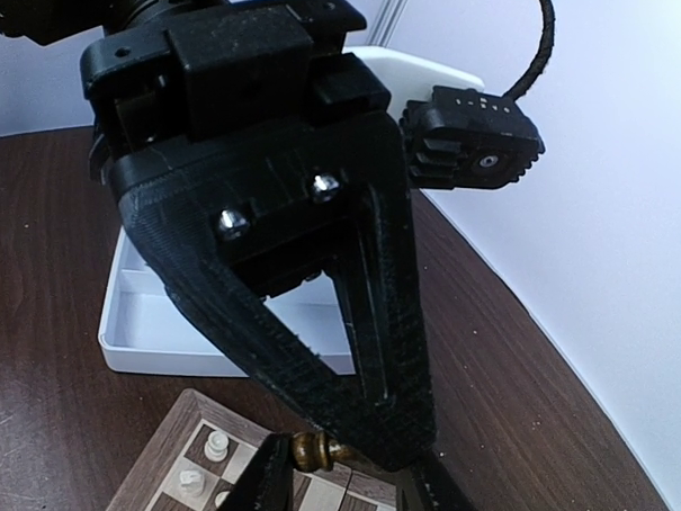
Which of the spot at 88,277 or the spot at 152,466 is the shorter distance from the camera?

The spot at 152,466

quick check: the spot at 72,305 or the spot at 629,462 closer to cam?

The spot at 72,305

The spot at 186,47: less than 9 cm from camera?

Yes

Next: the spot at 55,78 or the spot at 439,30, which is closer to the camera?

The spot at 55,78

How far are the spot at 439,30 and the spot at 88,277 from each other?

66.7 cm

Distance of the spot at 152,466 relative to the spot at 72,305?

17.1 cm

